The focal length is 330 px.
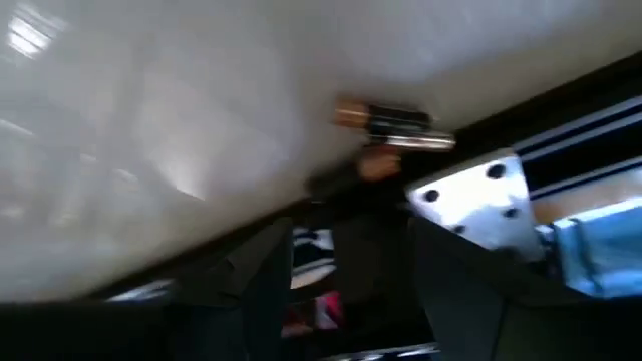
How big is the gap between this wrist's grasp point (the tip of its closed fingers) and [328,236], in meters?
0.082

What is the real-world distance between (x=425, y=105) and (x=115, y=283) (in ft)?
1.006

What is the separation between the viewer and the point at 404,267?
0.496 feet

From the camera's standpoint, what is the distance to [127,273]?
282 mm

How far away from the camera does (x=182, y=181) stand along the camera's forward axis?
0.178 meters

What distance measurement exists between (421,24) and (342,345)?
0.142 metres

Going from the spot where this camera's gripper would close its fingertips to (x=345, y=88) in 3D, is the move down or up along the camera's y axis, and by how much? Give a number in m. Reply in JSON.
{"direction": "up", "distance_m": 0.056}

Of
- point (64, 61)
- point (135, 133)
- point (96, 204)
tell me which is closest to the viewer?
point (64, 61)

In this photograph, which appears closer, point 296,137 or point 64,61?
point 64,61

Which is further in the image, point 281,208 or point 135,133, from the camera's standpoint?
point 281,208

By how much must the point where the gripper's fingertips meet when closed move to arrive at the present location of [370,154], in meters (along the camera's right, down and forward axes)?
(0.014, -0.030, 0.046)

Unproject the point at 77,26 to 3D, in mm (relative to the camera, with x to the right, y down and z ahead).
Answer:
(-77, -49, 104)

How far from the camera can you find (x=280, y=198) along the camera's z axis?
19.9 cm

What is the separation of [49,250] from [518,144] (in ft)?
1.011

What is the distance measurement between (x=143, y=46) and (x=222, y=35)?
2.7cm

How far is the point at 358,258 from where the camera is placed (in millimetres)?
168

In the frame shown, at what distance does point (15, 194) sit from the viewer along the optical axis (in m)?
0.175

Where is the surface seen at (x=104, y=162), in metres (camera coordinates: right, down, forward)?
(-0.106, -0.008, 0.160)

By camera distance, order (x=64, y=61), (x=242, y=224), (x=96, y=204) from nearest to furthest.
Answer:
(x=64, y=61) < (x=96, y=204) < (x=242, y=224)

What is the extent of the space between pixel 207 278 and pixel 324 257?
5.65 inches

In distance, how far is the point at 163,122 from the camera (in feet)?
0.462

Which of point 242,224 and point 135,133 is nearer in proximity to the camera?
point 135,133

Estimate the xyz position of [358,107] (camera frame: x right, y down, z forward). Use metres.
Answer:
(0.017, -0.030, 0.135)

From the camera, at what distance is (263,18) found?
0.348 ft

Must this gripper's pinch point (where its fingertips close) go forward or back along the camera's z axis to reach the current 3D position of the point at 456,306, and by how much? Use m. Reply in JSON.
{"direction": "back", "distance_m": 0.034}

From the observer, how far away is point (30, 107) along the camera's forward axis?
0.129 meters

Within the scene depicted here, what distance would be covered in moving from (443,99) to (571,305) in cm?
10.9
